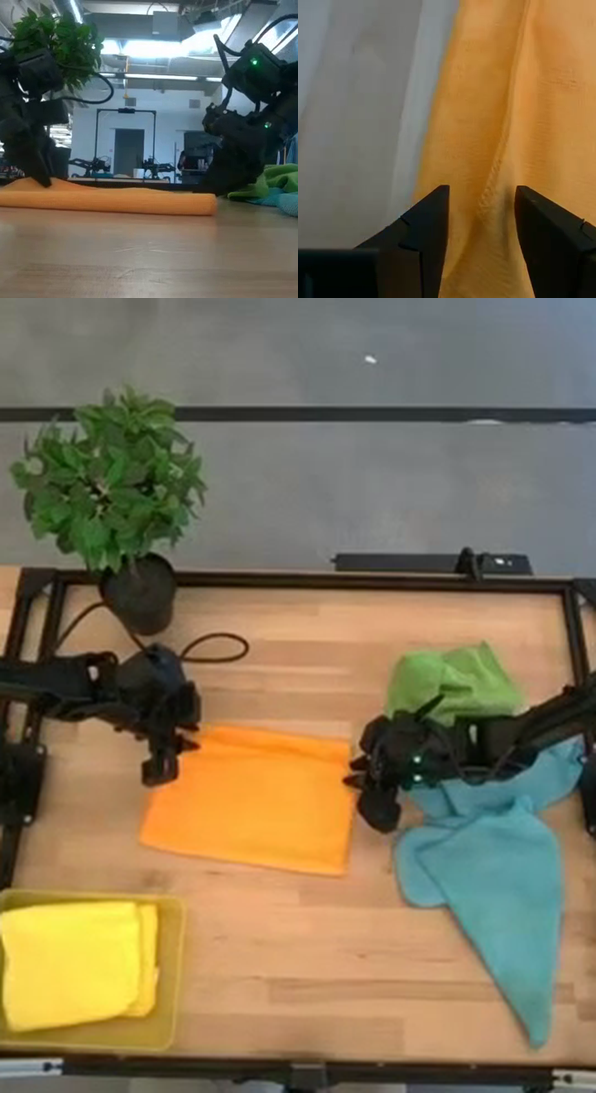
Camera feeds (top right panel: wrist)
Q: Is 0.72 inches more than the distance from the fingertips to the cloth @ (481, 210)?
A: yes
